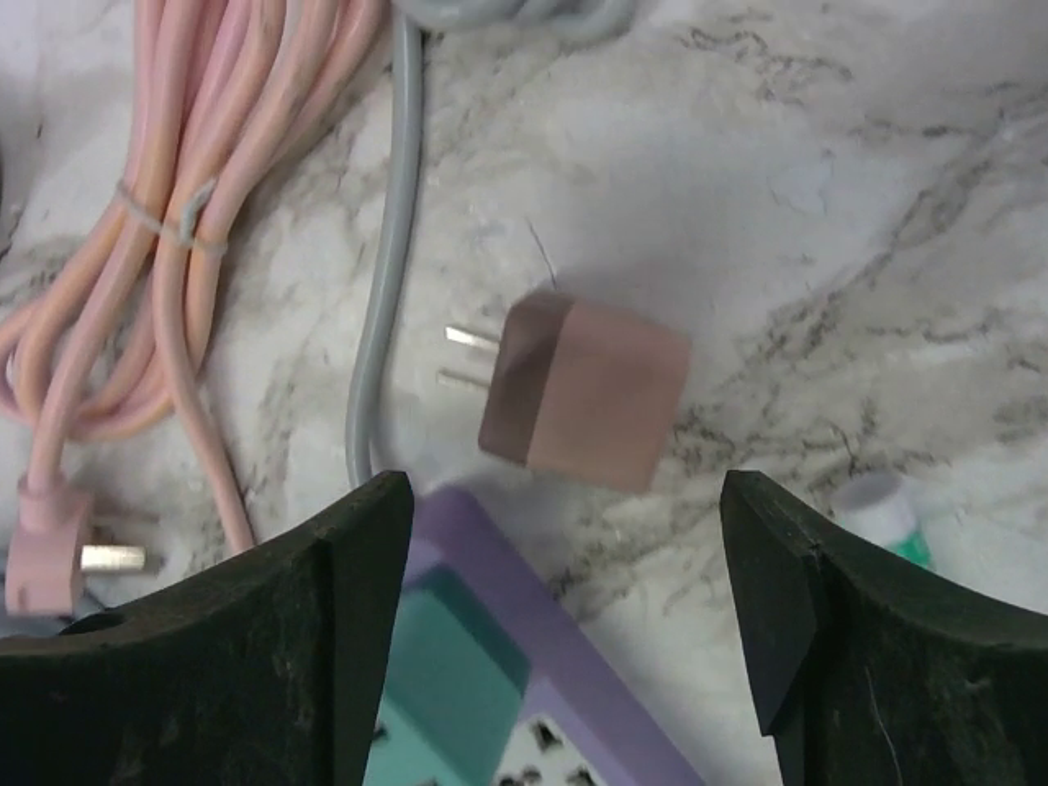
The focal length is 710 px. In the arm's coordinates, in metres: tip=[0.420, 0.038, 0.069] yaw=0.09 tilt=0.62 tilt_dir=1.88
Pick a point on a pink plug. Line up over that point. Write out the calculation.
Pink plug: at (43, 588)
Spot straight below the gripper: (588, 445)
Offset right in the picture ≈ -0.159 m
Offset up in the picture ≈ -0.050 m
Picture right, in the arm's axes = (cos(yaw), sin(yaw)) = (cos(0.09), sin(0.09)) = (0.996, 0.090)
Picture up, in the arm's axes = (-sin(yaw), cos(yaw)) = (-0.090, 0.996)
Move = offset right × picture right + offset up × picture up = -0.159 × (0.996, 0.090) + (-0.050) × (-0.090, 0.996) = (-0.154, -0.064) m
Target = tip + move = (0.420, 0.038) + (-0.154, -0.064) = (0.266, -0.026) m
Distance to move = √((-0.154)² + (-0.064)²) = 0.167 m
Lined up already (within 0.02 m)? 0.167 ≥ 0.02, so no
